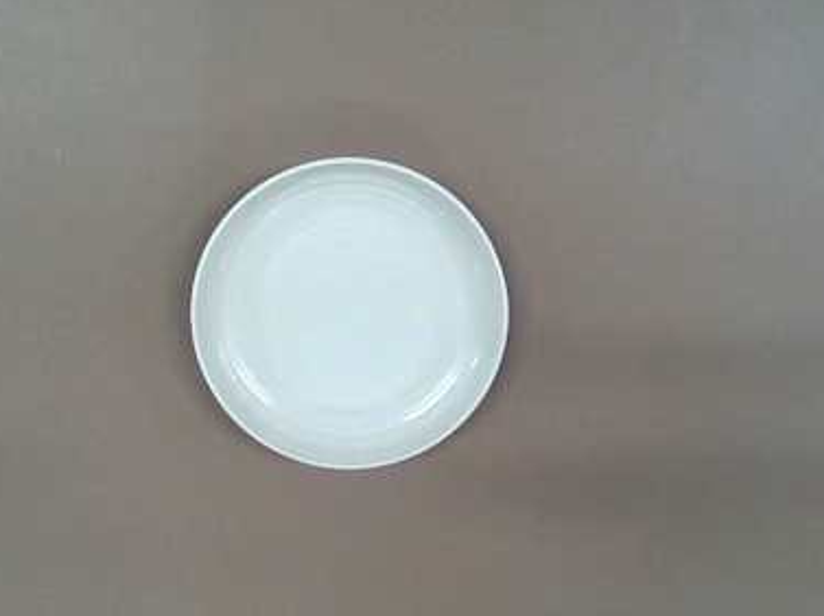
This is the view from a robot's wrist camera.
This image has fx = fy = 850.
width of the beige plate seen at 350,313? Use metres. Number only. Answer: 0.201
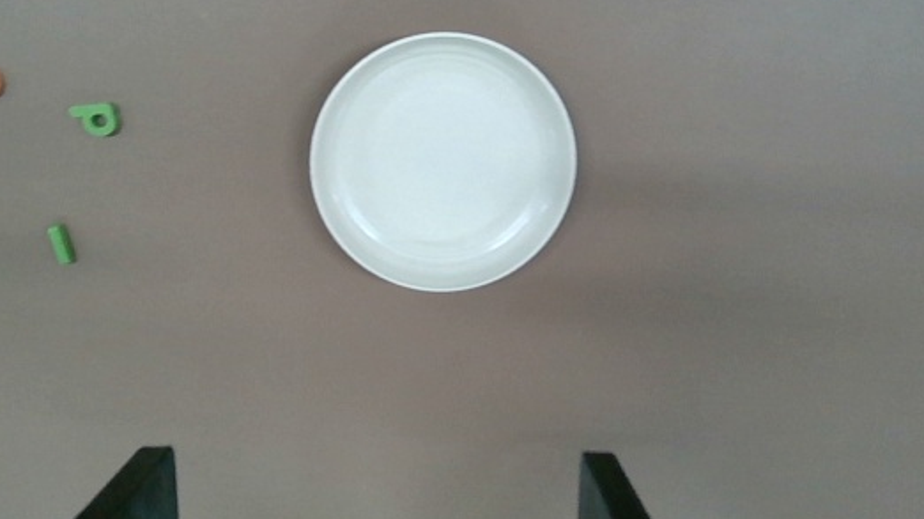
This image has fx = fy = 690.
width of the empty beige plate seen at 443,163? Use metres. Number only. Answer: 0.201
